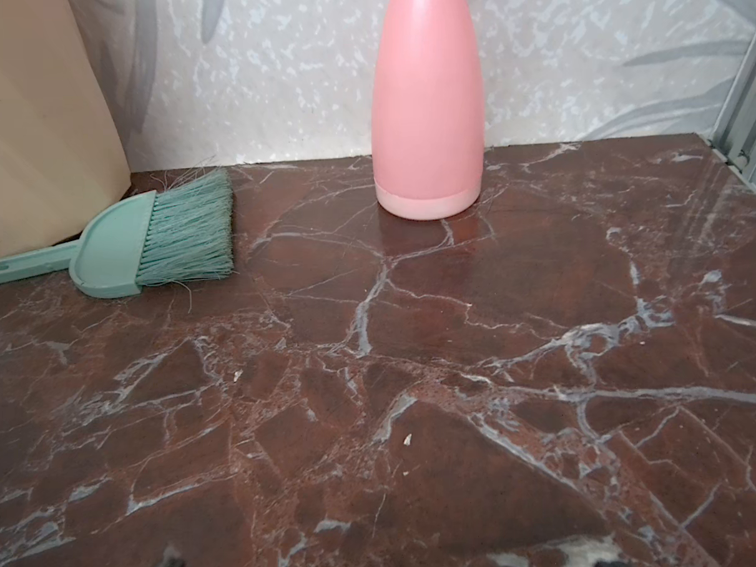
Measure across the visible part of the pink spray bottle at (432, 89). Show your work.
Physical size ~ 7.1 cm
Edge pixels: (374, 89), (482, 89)
Size in pixels = 482 - 374 = 108 px
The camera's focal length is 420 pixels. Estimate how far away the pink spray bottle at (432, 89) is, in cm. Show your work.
Distance = focal length * physical size / size in pixels = 420 * 7.1 / 108 = 27.6 cm
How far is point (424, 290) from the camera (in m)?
0.267
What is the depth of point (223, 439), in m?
0.210
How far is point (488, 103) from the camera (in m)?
0.397
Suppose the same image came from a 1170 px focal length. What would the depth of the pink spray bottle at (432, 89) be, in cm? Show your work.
Distance = focal length * physical size / size in pixels = 1170 * 7.1 / 108 = 76.9 cm
